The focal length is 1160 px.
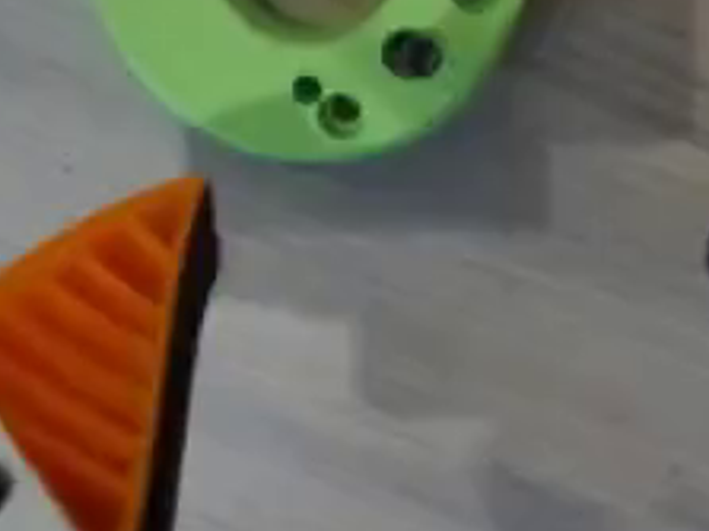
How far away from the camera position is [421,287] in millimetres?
273

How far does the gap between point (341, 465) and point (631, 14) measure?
131 millimetres

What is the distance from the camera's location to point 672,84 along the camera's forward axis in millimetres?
249

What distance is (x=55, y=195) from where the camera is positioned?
0.899 feet

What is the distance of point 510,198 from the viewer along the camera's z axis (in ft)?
0.862

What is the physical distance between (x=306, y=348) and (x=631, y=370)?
0.078m

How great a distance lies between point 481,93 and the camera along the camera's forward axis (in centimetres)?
25.4

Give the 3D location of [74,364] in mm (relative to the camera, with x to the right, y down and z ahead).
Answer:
(-40, 14, 173)

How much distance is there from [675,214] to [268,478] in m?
0.120

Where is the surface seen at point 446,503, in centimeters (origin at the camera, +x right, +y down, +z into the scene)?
(2.4, 6.0, 29.5)

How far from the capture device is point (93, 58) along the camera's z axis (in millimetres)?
260

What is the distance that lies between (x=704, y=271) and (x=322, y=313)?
0.090 meters

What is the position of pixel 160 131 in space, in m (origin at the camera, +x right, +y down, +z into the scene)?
(-0.043, -0.030, 0.266)

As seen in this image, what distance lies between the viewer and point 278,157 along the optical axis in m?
0.246

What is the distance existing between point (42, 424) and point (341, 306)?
12.0 cm

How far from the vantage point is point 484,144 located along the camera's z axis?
10.18 inches

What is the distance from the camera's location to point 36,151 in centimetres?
27.0
